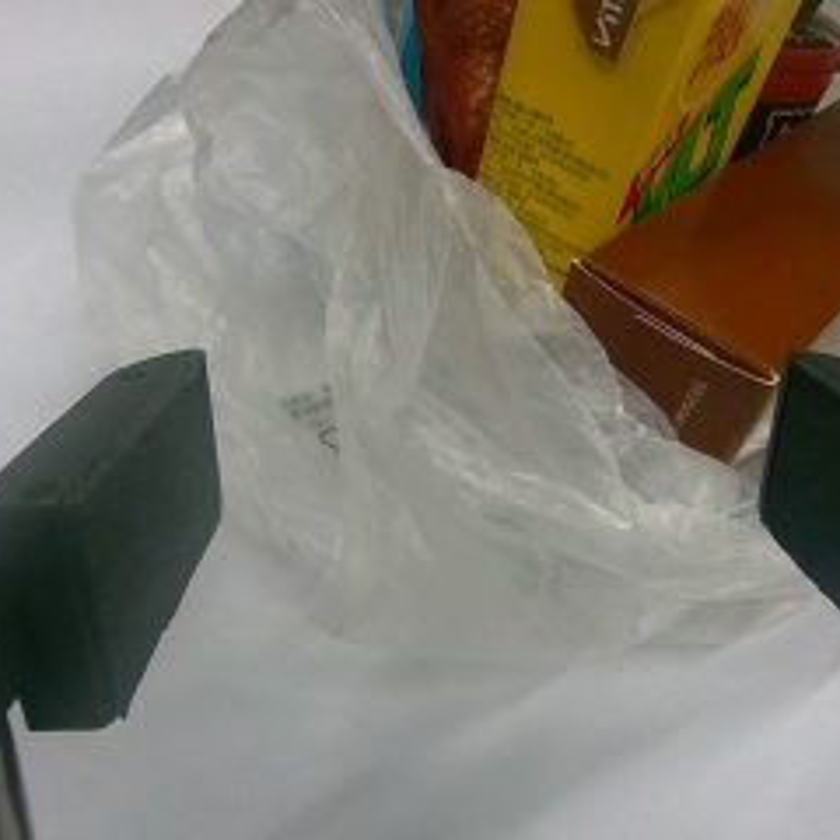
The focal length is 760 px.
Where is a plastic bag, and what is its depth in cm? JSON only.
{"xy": [449, 460], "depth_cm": 12.0}
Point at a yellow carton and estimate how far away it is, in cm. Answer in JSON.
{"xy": [635, 75], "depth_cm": 16.0}
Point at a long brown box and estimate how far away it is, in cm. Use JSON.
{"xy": [722, 281], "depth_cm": 17.1}
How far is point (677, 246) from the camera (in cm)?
17.8
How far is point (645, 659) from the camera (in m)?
0.164
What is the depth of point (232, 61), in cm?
12.6
